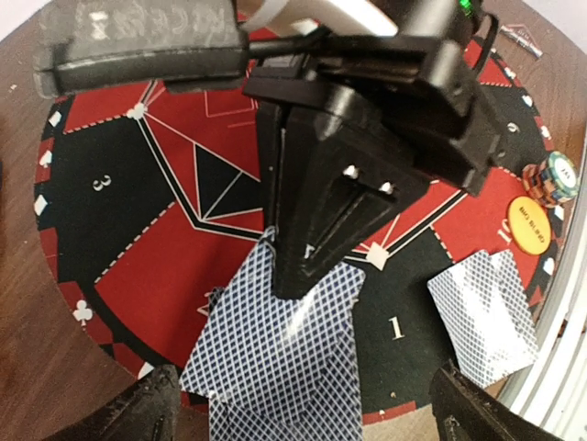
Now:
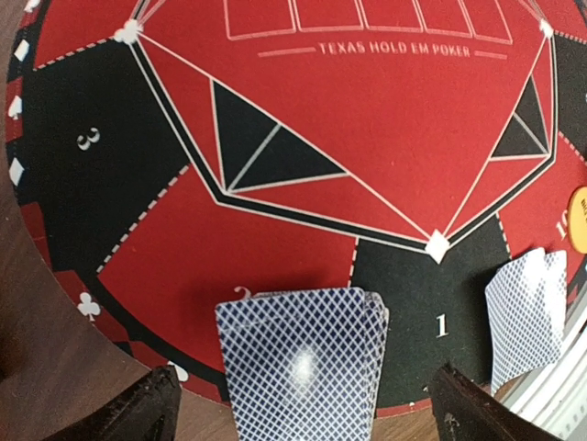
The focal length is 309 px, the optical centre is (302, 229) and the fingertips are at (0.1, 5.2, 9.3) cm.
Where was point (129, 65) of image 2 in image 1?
[136, 133]
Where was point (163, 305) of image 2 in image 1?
[146, 309]
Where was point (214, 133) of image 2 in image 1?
[194, 179]
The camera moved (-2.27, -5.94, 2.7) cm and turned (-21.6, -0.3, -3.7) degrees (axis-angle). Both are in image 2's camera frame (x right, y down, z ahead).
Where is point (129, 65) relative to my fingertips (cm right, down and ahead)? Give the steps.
Same point in image 1: (136, 133)
Lens distortion: too large to triangulate
Depth: about 13.1 cm
Right of the camera: about -9.2 cm
Down from the camera: about -8.7 cm
Offset = (right, down, depth) - fingertips = (-9.2, -8.7, 13.1) - (0.1, 5.2, 9.3) = (-9.3, -13.9, 3.8) cm
Between the fingers? no
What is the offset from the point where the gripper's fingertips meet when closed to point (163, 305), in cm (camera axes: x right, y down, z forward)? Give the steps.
Same point in image 1: (146, 309)
Lens distortion: large, but it has little effect on this depth
Corrected for the turn = (146, 309) rotated by (21.6, 0.3, 3.7) degrees = (150, 181)
Parallax in y = 181 - 305 = -124 px
Pixels from centre = 181 - 229 = -48 px
Depth = (focal length * move down - pixels from centre * move ahead) / parallax = (309 * (-5.94) - (-48) * 2.7) / (-124) = (-1835.46 - (-129.6)) / (-124) = -1705.86 / (-124) = 13.8 cm
Right of the camera: about -6.8 cm
Down from the camera: about 3.7 cm
Offset = (right, down, depth) - fingertips = (-6.8, 3.7, 13.8) - (0.1, 5.2, 9.3) = (-6.9, -1.5, 4.5) cm
Between the fingers? no
